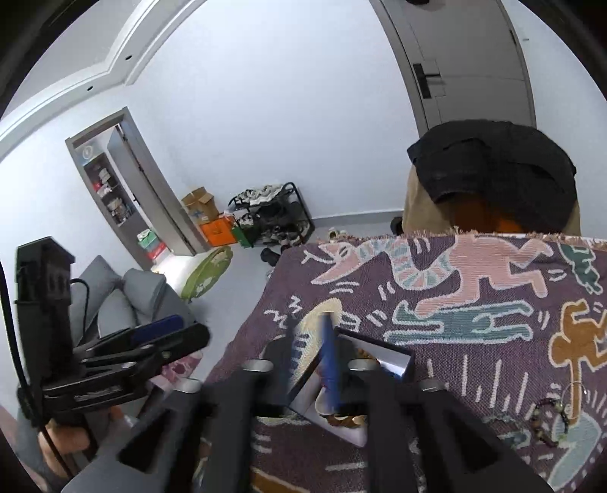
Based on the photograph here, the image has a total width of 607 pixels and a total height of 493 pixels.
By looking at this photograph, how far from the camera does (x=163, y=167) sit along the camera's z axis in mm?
2127

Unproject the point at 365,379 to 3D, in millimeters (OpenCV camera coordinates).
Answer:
(20, 40, 70)

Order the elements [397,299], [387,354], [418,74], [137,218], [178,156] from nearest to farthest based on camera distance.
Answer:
[387,354]
[397,299]
[418,74]
[178,156]
[137,218]

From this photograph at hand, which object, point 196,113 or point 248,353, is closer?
point 248,353

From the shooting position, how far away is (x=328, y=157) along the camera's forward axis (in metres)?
1.574

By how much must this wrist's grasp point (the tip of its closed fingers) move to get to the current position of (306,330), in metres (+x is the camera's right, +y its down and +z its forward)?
(-0.002, 0.073, 0.228)

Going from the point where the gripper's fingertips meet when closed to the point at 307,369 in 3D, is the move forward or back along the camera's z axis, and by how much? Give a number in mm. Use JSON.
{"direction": "forward", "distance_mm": 118}

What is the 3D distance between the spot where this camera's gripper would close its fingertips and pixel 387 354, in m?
0.159

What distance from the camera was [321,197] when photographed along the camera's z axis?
72.55 inches

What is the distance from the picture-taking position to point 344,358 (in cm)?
8.5

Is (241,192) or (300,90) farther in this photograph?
(241,192)

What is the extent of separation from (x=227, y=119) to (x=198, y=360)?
6.076ft

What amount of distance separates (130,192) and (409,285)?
3.698m

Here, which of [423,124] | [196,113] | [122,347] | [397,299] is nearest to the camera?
[122,347]

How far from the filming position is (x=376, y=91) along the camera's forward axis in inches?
44.14

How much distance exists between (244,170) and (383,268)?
1.851m

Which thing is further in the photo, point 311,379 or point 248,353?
point 248,353

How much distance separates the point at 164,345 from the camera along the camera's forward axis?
125 millimetres

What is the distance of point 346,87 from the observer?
3.820ft

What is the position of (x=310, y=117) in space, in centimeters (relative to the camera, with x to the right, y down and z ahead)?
(2.3, -99.1, 140.0)

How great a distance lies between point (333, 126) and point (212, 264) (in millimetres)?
1785

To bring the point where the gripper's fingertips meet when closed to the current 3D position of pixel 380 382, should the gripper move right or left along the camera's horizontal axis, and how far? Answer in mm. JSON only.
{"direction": "right", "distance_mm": 23}

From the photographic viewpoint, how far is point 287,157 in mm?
1683

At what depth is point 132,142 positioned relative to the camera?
178.7 centimetres

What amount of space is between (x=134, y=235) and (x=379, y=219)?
344.4 cm

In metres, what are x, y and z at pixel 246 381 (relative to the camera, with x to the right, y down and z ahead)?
(-0.021, 0.041, 0.070)

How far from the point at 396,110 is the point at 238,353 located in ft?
4.972
